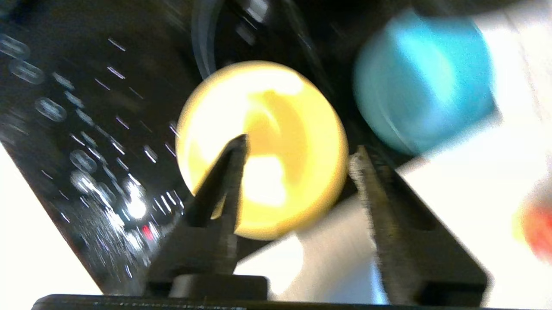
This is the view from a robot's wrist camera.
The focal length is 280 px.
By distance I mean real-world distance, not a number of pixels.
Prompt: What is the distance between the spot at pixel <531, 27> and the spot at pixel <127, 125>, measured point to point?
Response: 16.4 in.

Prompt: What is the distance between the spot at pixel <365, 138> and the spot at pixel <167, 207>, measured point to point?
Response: 7.8 in.

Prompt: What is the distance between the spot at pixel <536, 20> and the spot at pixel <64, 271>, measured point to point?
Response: 20.3 in.

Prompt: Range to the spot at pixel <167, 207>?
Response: 9.6 in.

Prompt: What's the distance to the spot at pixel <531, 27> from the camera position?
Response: 11.6 in.

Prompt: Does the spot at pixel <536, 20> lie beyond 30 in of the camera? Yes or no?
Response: No.

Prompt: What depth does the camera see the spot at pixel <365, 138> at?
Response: 11.0 in.

